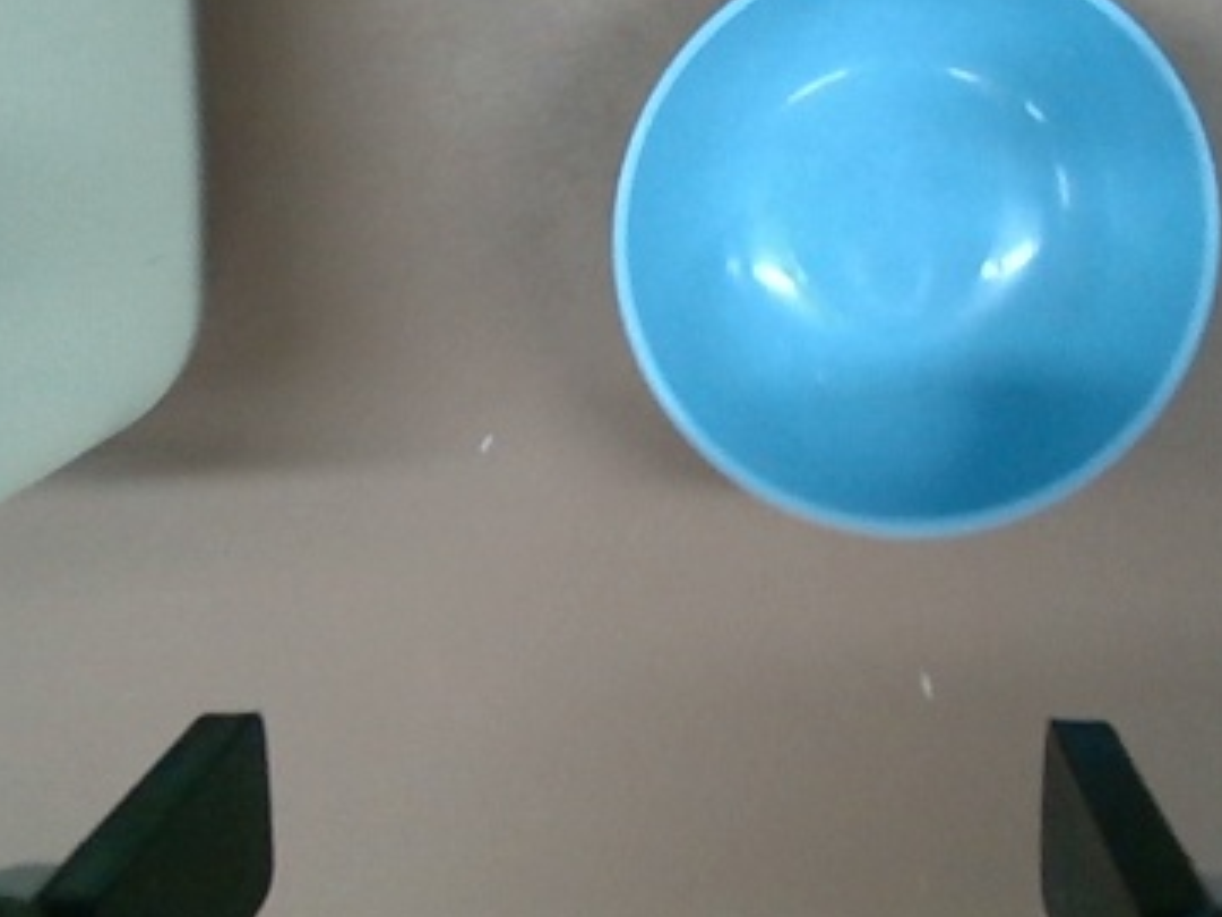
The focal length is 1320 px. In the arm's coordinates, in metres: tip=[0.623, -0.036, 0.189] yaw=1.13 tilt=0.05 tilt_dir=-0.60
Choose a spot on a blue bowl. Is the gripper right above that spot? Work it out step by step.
Blue bowl: at (918, 232)
Spot straight below the gripper: (704, 436)
Error right in the image ~ 0.055 m
Error up in the image ~ 0.055 m
Image right, in the arm's axes = (cos(yaw), sin(yaw)) = (cos(1.13), sin(1.13)) = (0.427, 0.904)
Image up, in the arm's axes = (-sin(yaw), cos(yaw)) = (-0.904, 0.427)
Move = error right * image right + error up * image up = 0.055 * (0.427, 0.904) + 0.055 * (-0.904, 0.427) = (-0.026, 0.073) m
Target = tip + move = (0.623, -0.036) + (-0.026, 0.073) = (0.597, 0.037) m
Distance to move = sqrt((-0.026)**2 + 0.073**2) = 0.077 m
Lined up (within 0.02 m)? 0.077 >= 0.02, so no
